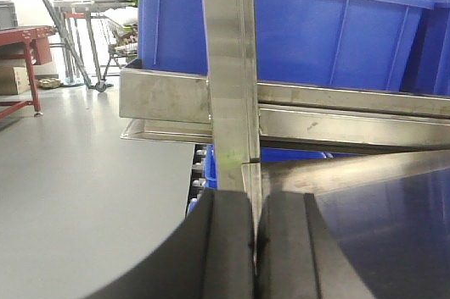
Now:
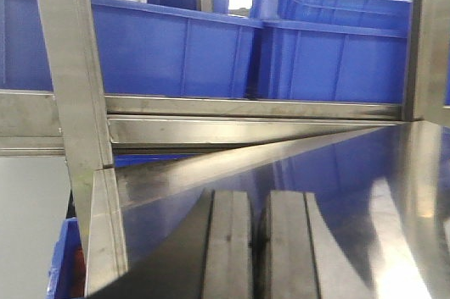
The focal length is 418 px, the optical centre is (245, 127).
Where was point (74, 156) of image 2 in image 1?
[222, 146]
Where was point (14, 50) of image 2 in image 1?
[166, 30]
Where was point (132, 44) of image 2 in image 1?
[283, 26]
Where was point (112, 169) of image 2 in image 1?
[258, 164]
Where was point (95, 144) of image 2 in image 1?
[243, 135]
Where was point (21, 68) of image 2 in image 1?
[171, 49]
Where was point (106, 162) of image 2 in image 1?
[253, 155]
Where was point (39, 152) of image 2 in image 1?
[185, 138]
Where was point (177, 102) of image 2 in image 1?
[332, 93]
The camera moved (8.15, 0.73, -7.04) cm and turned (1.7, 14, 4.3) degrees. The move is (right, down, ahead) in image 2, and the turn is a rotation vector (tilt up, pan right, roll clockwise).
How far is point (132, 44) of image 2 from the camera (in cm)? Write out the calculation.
Same point in image 1: (283, 26)
Lens distortion: small
Without the rotation = (283, 26) rotated by (-1.7, -14, -4.3) degrees = (173, 39)
Parallax in x = 173 - 132 = 41 px
Pixels from centre = 173 - 245 = -72 px
Depth = (focal length × move right - pixels from centre × move ahead) / parallax = (418 × 8.15 - (-72) × (-7.04)) / 41 = (3406.7 - 506.88) / 41 = 2899.82 / 41 = 70.7 cm
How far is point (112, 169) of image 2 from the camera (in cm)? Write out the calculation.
Same point in image 1: (258, 164)
Lens distortion: small
Without the rotation = (258, 164) rotated by (-1.7, -14, -4.3) degrees = (158, 180)
Parallax in x = 158 - 112 = 46 px
Pixels from centre = 158 - 245 = -87 px
Depth = (focal length × move right - pixels from centre × move ahead) / parallax = (418 × 8.15 - (-87) × (-7.04)) / 46 = (3406.7 - 612.48) / 46 = 2794.22 / 46 = 60.7 cm
